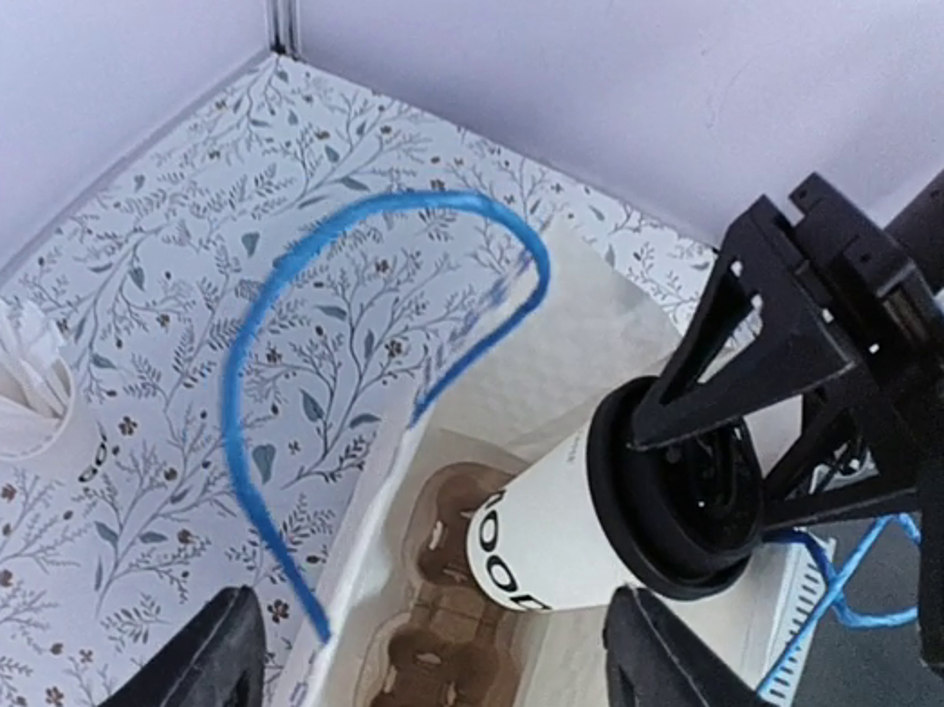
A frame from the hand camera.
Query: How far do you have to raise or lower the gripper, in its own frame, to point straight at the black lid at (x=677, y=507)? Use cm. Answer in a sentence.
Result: In the gripper's own frame, the vertical correction needed to align with the black lid at (x=677, y=507) is 5.1 cm down.
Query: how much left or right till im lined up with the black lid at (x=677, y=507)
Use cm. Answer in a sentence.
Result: The lateral offset of the black lid at (x=677, y=507) from the gripper fingertips is 8.0 cm right.
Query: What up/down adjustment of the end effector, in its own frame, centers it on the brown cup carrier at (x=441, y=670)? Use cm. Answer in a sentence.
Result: The TCP, moving up or down in the gripper's own frame to center on the brown cup carrier at (x=441, y=670), needs to go 30.1 cm down.
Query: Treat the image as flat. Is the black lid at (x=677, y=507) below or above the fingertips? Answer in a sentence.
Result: In the image, the black lid at (x=677, y=507) is above the fingertips.
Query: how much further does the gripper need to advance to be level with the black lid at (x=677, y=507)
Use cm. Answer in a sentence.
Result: The approach-axis offset between the TCP and the black lid at (x=677, y=507) is 7.6 cm.
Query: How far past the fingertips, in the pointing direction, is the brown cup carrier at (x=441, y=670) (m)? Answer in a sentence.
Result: The approach-axis offset between the TCP and the brown cup carrier at (x=441, y=670) is 0.170 m.
